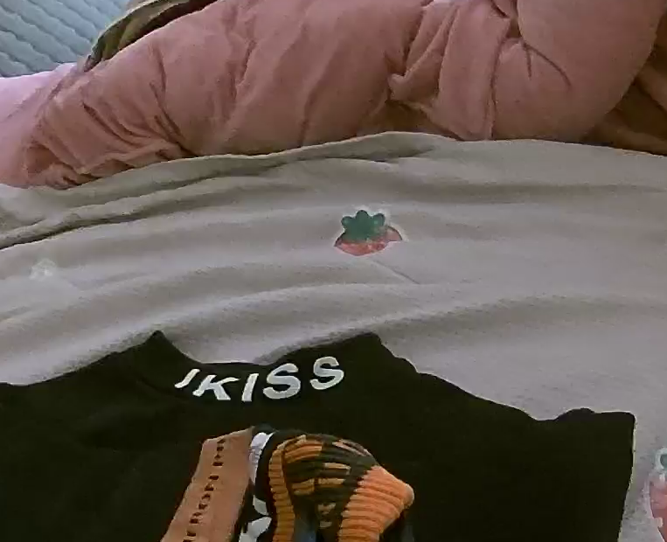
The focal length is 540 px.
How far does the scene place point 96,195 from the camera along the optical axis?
0.539 meters

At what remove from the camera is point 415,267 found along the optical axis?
1.154 feet

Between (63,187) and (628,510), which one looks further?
(63,187)

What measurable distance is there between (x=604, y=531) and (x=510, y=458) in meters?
0.056

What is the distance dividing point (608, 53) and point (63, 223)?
1.809ft

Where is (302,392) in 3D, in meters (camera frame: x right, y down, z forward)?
(-0.016, 0.061, 0.265)

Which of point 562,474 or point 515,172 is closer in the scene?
point 562,474

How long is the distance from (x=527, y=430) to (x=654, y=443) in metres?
0.067

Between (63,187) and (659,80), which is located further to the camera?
(63,187)

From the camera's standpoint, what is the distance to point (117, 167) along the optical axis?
21.00 inches

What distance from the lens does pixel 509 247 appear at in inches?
14.25

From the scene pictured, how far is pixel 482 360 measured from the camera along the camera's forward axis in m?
0.272

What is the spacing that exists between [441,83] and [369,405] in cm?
31.5

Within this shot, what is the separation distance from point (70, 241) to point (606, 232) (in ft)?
1.590

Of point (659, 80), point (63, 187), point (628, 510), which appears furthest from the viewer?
point (63, 187)

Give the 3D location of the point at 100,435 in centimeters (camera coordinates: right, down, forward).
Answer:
(-12.6, 8.3, 25.8)

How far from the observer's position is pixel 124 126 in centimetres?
51.2

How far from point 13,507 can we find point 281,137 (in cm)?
39.4

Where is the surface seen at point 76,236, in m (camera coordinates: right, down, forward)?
(-0.259, -0.046, 0.503)

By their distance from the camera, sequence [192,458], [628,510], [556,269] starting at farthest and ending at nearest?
[556,269]
[192,458]
[628,510]

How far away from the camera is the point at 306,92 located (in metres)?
0.487

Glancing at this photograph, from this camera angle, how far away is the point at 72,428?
0.872 feet

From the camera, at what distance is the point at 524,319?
0.959 feet
